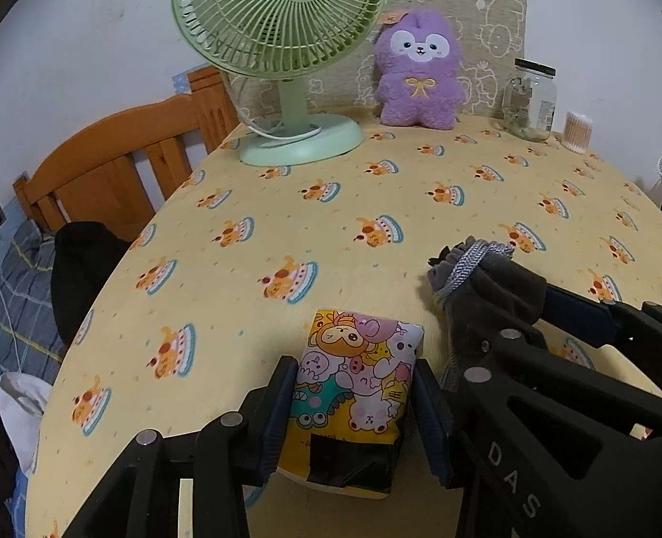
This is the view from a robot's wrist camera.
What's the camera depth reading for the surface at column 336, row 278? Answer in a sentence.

In camera coordinates, the surface at column 336, row 278 has a depth of 18.6 centimeters.

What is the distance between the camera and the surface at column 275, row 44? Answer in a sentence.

Seen from the camera, the surface at column 275, row 44 lies at a depth of 20.6 centimeters.

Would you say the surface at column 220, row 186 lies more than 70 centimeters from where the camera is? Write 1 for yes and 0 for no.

0

